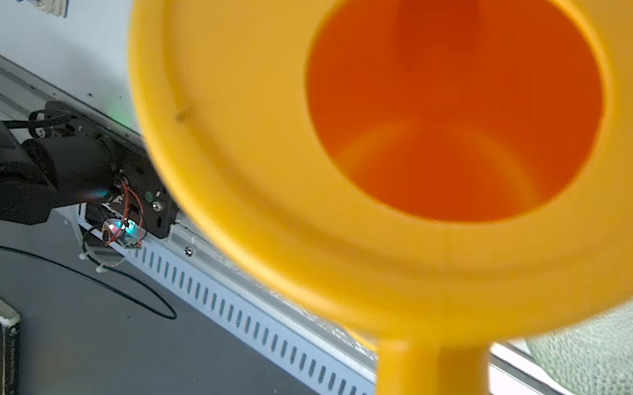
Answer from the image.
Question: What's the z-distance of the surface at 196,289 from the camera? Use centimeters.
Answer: 47.1 centimeters, roughly.

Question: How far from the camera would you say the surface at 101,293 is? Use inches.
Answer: It's about 22.0 inches away.

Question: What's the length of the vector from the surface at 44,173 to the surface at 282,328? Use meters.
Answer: Straight line: 0.244 meters.

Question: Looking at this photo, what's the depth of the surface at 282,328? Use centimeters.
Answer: I'd estimate 41.4 centimeters.

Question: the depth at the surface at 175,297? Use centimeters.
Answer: It's about 49.0 centimeters away.

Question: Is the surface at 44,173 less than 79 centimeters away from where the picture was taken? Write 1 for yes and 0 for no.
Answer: 1

